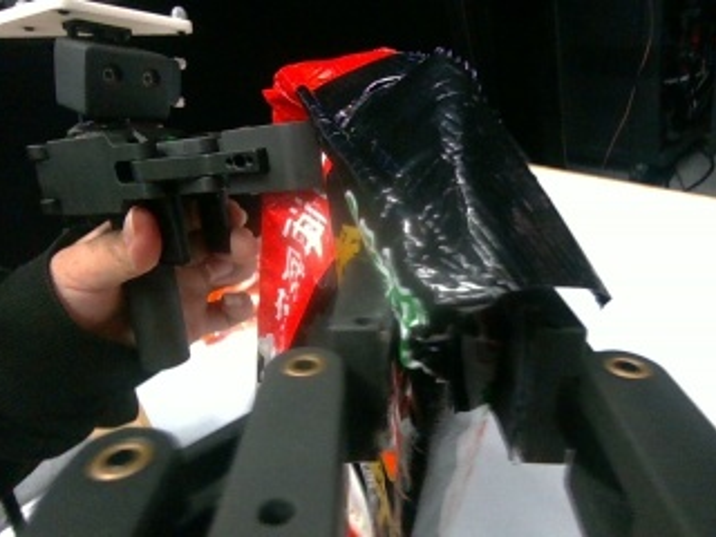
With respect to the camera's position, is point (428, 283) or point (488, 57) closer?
point (428, 283)

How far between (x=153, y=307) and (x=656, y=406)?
0.222 m

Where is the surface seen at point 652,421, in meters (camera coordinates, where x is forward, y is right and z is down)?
(0.058, 0.037, 0.019)

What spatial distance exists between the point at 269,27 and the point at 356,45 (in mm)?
263

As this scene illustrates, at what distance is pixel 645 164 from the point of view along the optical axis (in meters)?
1.545

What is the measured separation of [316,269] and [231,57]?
1.083 m

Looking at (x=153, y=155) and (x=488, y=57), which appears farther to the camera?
(x=488, y=57)

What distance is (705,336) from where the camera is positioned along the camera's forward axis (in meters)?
0.316

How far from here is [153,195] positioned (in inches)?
7.29

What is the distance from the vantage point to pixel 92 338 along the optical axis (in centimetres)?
23.7

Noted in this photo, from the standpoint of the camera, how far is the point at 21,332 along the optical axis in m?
0.233

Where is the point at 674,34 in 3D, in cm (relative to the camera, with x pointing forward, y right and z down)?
(151.7, 103.7, -76.6)

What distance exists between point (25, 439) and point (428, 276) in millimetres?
269

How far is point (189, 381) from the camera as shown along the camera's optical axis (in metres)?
0.456

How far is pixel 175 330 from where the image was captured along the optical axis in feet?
0.795

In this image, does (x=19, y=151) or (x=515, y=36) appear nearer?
(x=19, y=151)

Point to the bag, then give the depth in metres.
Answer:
(419, 168), 0.089 metres

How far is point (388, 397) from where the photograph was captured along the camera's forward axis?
7.8 centimetres
